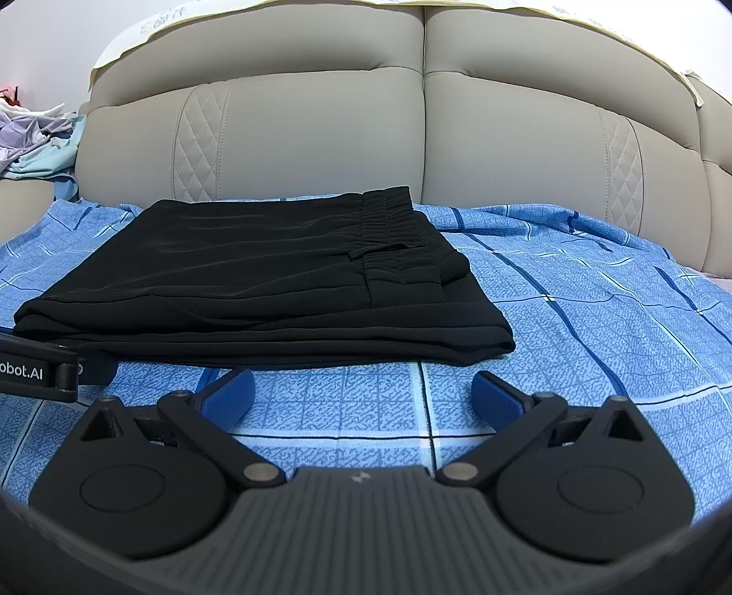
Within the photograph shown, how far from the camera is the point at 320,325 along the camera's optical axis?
132mm

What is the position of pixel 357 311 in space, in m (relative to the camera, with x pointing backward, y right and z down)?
(-0.133, -0.003, 0.006)

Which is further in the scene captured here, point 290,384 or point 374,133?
point 374,133

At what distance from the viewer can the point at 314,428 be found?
0.361 feet

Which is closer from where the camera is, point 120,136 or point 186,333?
point 186,333

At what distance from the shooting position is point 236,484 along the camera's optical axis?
0.175 ft

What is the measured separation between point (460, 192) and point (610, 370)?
0.311 m

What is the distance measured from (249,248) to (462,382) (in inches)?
5.40

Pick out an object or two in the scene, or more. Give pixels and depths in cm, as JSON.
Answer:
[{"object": "padded beige headboard", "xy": [412, 128], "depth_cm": 39.1}]

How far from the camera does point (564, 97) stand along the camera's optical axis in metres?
0.371

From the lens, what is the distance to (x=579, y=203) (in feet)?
1.250

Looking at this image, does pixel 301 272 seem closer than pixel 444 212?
Yes

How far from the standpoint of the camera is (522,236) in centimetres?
34.8

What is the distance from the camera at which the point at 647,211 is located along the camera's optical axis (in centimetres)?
37.5

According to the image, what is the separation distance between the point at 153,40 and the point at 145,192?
30.0 centimetres

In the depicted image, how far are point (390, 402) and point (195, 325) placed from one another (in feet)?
0.273

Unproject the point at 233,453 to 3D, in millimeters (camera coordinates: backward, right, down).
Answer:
(-60, -27, 32)

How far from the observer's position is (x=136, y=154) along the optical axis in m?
0.392
